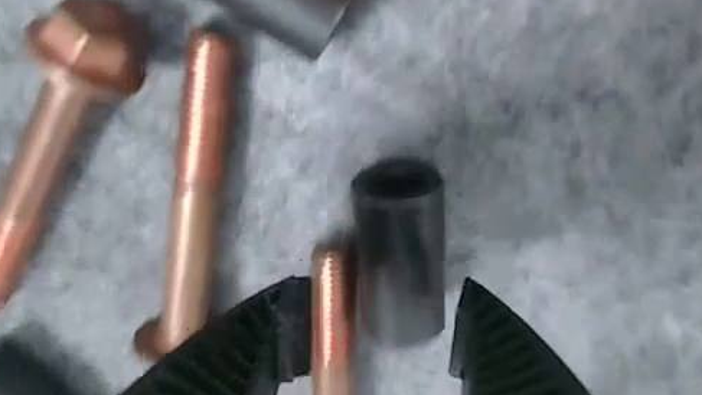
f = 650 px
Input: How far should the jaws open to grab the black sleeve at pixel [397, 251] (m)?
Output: about 0.017m
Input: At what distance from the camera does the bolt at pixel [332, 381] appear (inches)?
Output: about 5.8in
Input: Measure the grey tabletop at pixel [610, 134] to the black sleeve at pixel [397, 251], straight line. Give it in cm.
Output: about 5.0cm
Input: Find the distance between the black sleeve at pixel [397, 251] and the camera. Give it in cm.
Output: about 12.4cm
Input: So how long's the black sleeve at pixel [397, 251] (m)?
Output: about 0.038m
